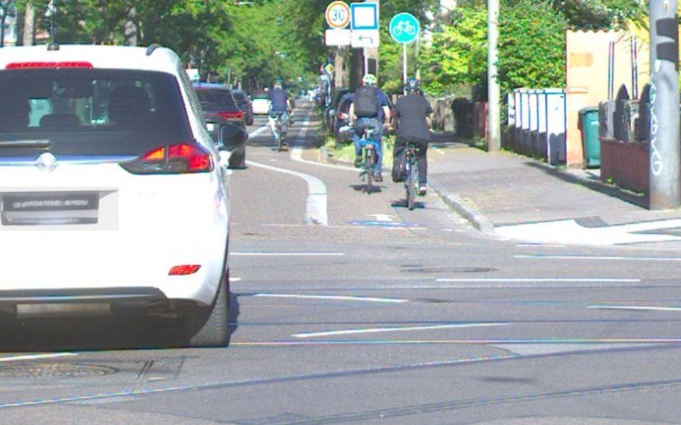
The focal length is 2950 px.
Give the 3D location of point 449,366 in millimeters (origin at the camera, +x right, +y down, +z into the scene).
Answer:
(562, 785, 15213)

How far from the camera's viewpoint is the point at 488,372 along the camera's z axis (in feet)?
49.2

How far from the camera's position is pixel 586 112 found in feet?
178

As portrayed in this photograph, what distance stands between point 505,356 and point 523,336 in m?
1.16

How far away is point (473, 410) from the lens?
13.1 m

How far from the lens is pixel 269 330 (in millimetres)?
17844

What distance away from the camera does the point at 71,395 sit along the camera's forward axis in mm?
13962

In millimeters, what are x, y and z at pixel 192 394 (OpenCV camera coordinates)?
(-696, 852, 13961)

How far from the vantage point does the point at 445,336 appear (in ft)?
55.7

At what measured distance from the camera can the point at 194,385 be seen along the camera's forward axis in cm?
1442

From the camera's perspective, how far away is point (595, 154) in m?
50.3

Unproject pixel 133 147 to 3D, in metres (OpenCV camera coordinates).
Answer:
(-1.03, -0.32, 14.66)

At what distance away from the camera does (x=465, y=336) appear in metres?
17.0

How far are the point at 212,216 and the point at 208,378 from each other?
82 centimetres
